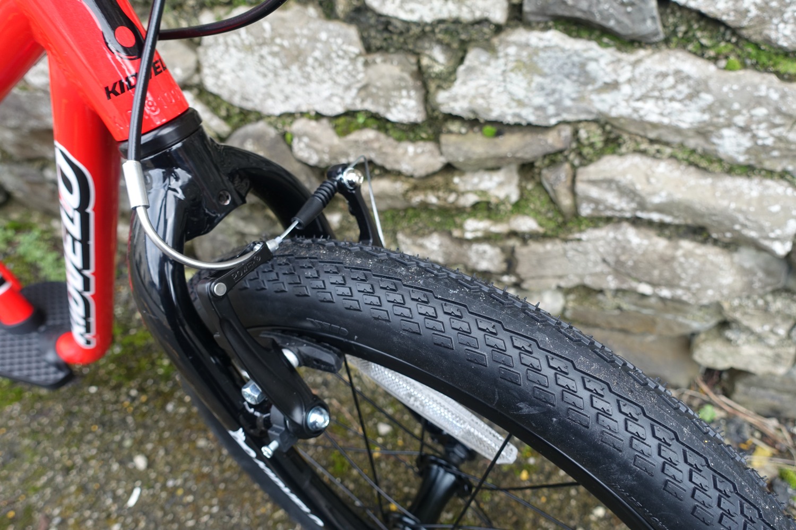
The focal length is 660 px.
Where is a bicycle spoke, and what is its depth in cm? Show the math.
Pixel: (365, 440)
Edge pixels: (345, 358), (384, 521)
Size in the image = √((384 - 345)² + (521 - 358)²) = 168 px
Physical size ≈ 11.5 cm
Distance from the camera = focal length · physical size / size in the image = 660 · 11.5 / 168 = 45.2 cm
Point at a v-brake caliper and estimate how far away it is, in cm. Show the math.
Pixel: (270, 358)
Edge pixels: (264, 453), (332, 167)
Size in the image = √((332 - 264)² + (453 - 167)²) = 294 px
Physical size ≈ 15.6 cm
Distance from the camera = focal length · physical size / size in the image = 660 · 15.6 / 294 = 35.0 cm
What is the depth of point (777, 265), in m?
0.53
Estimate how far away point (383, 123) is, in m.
0.55
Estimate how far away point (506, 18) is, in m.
0.47
